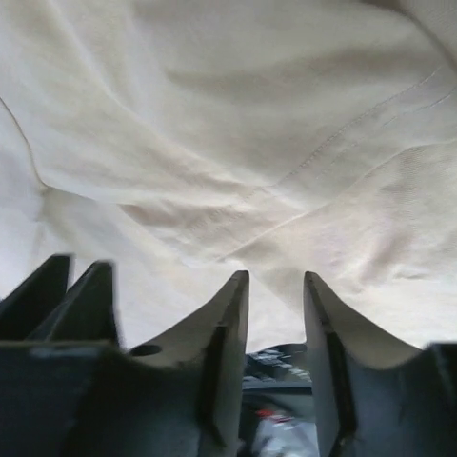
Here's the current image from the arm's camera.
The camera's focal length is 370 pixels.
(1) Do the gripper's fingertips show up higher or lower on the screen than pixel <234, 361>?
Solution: higher
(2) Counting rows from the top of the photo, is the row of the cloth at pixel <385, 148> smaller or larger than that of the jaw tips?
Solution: smaller
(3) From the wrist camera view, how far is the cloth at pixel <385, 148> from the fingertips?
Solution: 66 mm
